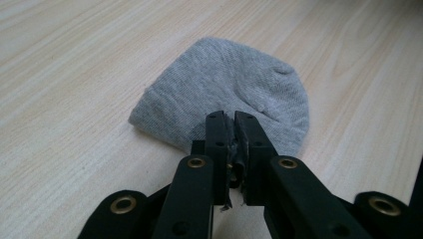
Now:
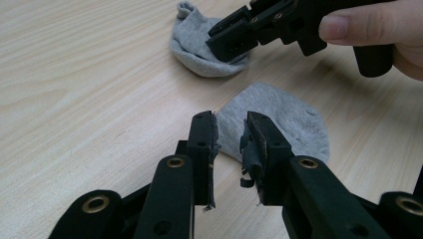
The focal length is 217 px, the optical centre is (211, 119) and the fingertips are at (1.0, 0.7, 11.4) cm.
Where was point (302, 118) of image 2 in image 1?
[269, 80]
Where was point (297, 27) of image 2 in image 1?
out of view
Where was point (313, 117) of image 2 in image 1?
[285, 76]
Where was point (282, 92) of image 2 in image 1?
[241, 46]
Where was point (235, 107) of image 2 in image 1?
[174, 78]
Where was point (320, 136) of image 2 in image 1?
[297, 102]
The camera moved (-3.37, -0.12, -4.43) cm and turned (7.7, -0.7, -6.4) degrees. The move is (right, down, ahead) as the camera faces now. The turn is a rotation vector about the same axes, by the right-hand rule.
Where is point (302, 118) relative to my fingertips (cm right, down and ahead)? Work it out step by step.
In image 1: (269, 80)
Lens distortion: small
Without the rotation = (269, 80) rotated by (-7.7, 0.7, 6.4) degrees = (273, 116)
Parallax in x = 273 − 302 = -29 px
Pixels from centre = 273 − 211 = 62 px
Depth = (focal length × move right − pixels from centre × move ahead) / parallax = (217 × (-3.37) − 62 × (-4.43)) / (-29) = (-731.29 − (-274.66)) / (-29) = -456.63 / (-29) = 15.7 cm
Right of the camera = (x − centre x) × depth / focal length = (302 − 211) × 15.7 / 217 = 6.6 cm
Down from the camera = (y − centre y) × depth / focal length = (118 − 119) × 15.7 / 217 = -0.1 cm
Offset = (right, down, depth) − fingertips = (6.6, -0.1, 15.7) − (1.0, 0.7, 11.4) = (5.6, -0.8, 4.3) cm
Between the fingers? no
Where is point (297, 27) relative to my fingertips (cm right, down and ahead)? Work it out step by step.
In image 1: out of view, so can't triangulate
Estimated depth ≈ 15.1 cm
Right of the camera = (x − centre x) × depth / focal length = (297 − 211) × 15.1 / 217 = 6.0 cm
Down from the camera = (y − centre y) × depth / focal length = (27 − 119) × 15.1 / 217 = -6.4 cm
Offset = (right, down, depth) − fingertips = (6.0, -6.4, 15.1) − (1.0, 0.7, 11.4) = (5.0, -7.1, 3.7) cm
Between the fingers? no
